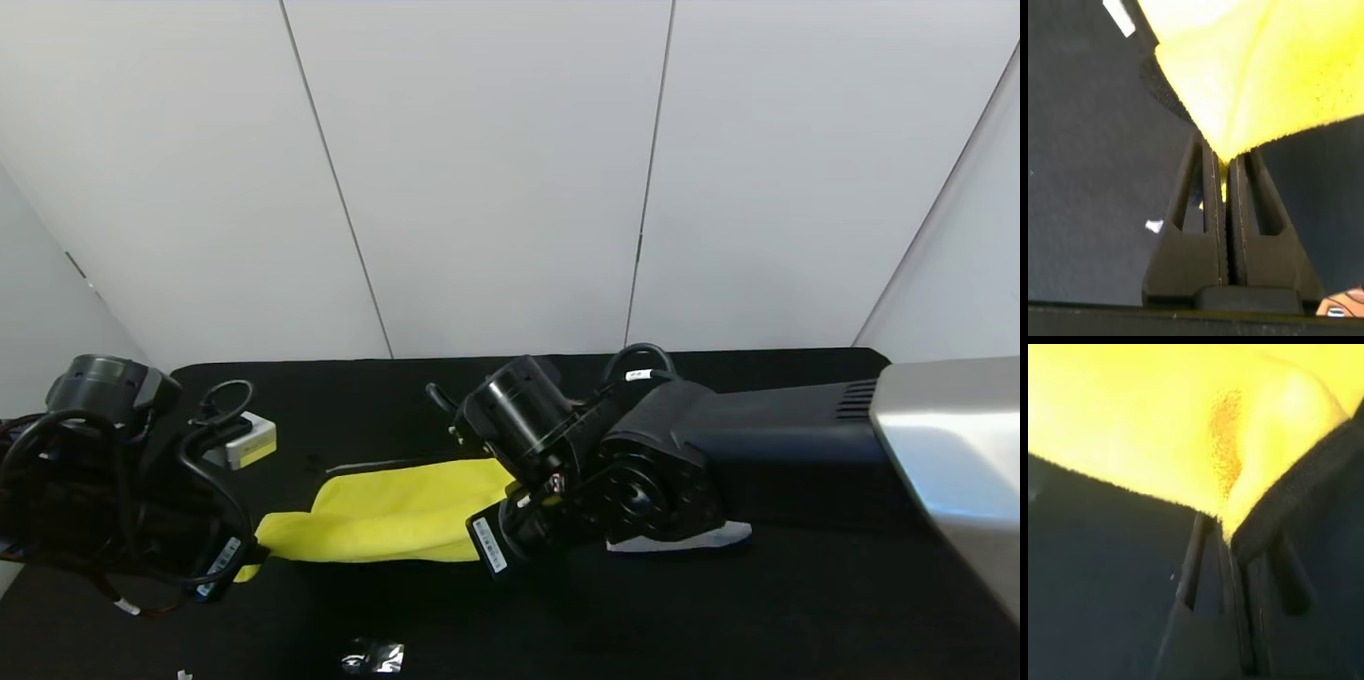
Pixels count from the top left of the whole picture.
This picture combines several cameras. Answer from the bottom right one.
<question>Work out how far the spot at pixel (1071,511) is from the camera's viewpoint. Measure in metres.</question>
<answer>0.236</answer>
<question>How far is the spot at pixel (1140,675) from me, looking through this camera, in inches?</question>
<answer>9.9</answer>
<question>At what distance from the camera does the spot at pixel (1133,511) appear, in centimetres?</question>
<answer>22.9</answer>
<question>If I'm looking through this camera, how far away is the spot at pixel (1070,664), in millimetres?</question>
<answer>259</answer>
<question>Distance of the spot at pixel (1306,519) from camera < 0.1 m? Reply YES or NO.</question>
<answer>NO</answer>
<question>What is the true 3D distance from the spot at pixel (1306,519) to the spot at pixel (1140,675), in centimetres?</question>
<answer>15.9</answer>
